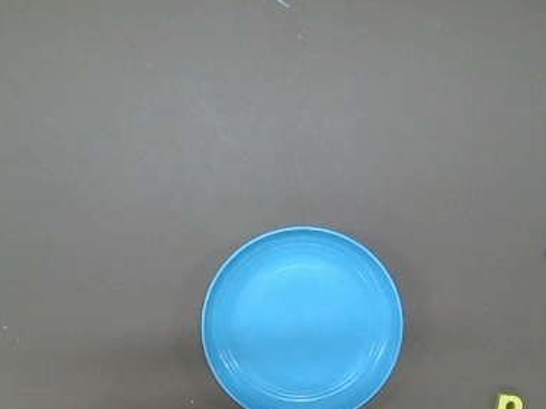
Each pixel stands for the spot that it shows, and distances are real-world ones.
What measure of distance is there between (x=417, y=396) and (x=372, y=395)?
2.36 inches

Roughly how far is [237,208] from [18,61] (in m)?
0.259

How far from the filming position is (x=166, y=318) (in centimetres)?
56.1

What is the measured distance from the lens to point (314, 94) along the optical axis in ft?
1.873

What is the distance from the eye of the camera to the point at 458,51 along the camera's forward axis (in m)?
0.577

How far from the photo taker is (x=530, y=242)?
0.577 metres

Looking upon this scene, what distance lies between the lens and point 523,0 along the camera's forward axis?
0.580m

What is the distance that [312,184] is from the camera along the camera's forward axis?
1.868 feet

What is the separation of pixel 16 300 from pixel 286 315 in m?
0.275

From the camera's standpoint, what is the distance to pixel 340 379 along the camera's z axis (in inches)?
21.93

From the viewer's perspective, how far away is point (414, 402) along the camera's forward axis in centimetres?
56.9

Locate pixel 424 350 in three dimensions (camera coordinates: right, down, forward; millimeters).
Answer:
(156, 150, 571)

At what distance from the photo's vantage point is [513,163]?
1.895 ft

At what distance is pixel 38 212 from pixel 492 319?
18.68 inches

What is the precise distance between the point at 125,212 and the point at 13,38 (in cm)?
20.1

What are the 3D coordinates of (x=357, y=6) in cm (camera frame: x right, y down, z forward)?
(8.3, -19.2, 57.4)

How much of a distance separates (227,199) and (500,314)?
0.994ft

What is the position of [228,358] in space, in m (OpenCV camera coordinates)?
(-0.044, 0.154, 0.548)
